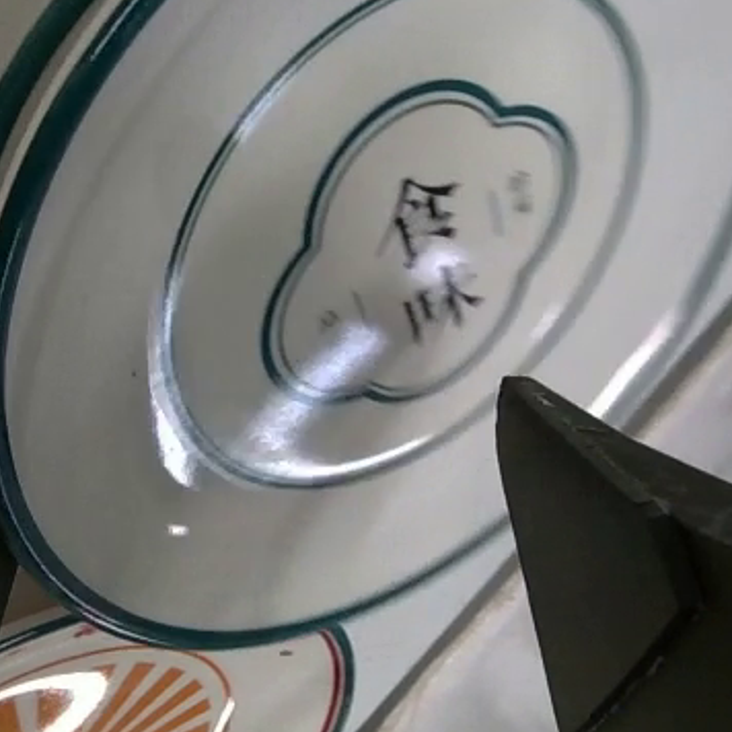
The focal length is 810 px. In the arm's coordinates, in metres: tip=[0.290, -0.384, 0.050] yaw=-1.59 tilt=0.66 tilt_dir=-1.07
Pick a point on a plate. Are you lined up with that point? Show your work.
Plate: pixel (410, 130)
Spot straight below the gripper: (196, 320)
Offset right in the picture ~ 0.057 m
Offset up in the picture ~ 0.029 m
Picture right, in the arm's axes = (cos(yaw), sin(yaw)) = (cos(-1.59), sin(-1.59)) = (-0.019, -1.000)
Picture up, in the arm's axes = (-sin(yaw), cos(yaw)) = (1.000, -0.019)
Move = offset right * picture right + offset up * picture up = 0.057 * (-0.019, -1.000) + 0.029 * (1.000, -0.019) = (0.028, -0.058) m
Goal = tip + move = (0.290, -0.384) + (0.028, -0.058) = (0.318, -0.442) m
Distance to move = sqrt(0.028**2 + (-0.058)**2) = 0.064 m
Lined up (within 0.02 m)? 0.064 >= 0.02, so no
